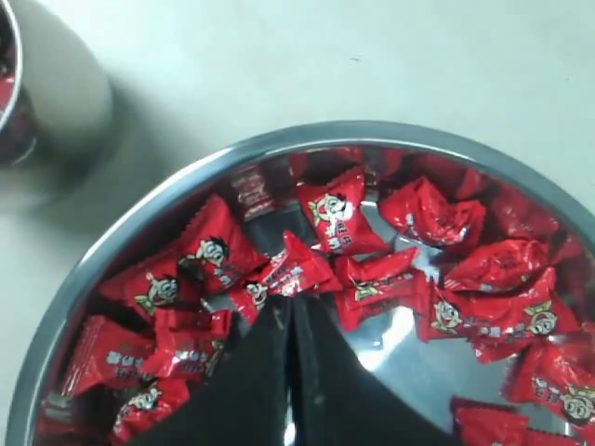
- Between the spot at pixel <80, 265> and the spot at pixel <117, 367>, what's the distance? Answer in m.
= 0.04
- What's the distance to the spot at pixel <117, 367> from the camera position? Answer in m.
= 0.17
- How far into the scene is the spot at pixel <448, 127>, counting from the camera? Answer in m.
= 0.20
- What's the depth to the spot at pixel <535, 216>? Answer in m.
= 0.17
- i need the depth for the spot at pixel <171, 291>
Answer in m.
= 0.17
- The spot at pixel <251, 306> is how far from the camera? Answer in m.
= 0.19
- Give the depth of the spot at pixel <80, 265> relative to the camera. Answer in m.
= 0.16
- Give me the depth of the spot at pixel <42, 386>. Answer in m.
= 0.16
